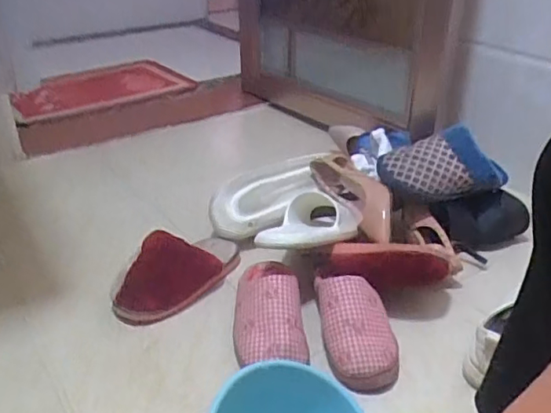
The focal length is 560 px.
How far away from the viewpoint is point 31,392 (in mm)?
738

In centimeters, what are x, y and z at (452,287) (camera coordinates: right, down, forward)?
(29.9, 13.7, 94.6)

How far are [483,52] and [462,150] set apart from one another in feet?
0.859

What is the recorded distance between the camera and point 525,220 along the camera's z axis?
107.6cm

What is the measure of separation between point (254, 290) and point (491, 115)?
0.666 meters

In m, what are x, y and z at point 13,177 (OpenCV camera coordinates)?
(-0.596, -0.065, 1.276)

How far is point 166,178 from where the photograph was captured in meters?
1.327

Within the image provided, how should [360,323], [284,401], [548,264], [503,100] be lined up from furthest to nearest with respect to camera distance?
[503,100]
[360,323]
[284,401]
[548,264]

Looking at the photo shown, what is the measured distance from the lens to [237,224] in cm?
104.7

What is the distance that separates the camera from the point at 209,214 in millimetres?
1071

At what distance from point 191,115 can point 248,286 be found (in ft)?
3.904

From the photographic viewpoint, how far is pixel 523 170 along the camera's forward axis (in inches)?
47.09

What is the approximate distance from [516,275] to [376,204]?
0.894ft

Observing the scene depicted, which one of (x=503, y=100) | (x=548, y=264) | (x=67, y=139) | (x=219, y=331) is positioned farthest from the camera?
(x=67, y=139)

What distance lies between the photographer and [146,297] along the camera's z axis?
0.889 metres

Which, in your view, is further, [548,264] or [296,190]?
[296,190]

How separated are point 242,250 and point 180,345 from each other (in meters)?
0.238

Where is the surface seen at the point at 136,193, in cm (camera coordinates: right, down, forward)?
(-32.3, -3.0, 130.1)

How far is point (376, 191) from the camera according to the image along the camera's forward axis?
39.42 inches

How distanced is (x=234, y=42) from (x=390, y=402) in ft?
7.711

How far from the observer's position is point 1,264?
3.306ft

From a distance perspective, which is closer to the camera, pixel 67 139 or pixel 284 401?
pixel 284 401

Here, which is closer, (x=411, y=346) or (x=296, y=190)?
(x=411, y=346)
